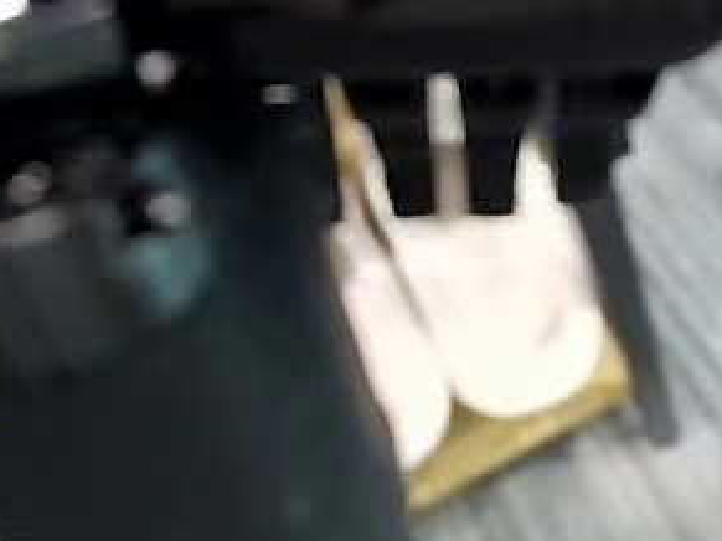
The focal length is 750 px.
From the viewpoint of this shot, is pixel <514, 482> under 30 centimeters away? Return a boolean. false
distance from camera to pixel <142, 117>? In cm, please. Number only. 5.8
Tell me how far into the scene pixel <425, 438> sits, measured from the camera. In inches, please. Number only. 15.3
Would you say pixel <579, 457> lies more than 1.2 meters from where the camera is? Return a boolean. false
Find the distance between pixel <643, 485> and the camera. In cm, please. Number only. 57.4
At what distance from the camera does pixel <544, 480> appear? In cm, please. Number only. 61.3
